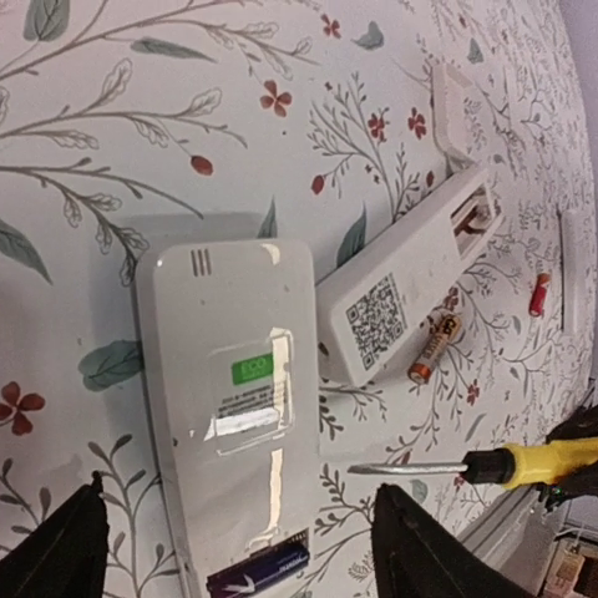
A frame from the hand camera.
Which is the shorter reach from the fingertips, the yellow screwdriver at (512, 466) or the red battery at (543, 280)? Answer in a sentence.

The yellow screwdriver is the closer one.

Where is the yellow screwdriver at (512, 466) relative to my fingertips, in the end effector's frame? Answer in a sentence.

Shift 10.3 cm right, 2.7 cm down and 2.6 cm forward.

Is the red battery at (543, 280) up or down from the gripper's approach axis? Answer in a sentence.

For pointing at the red battery at (543, 280), the required vertical shift in the gripper's own frame is down.

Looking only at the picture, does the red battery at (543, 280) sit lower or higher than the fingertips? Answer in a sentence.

The red battery at (543, 280) is higher in the picture.

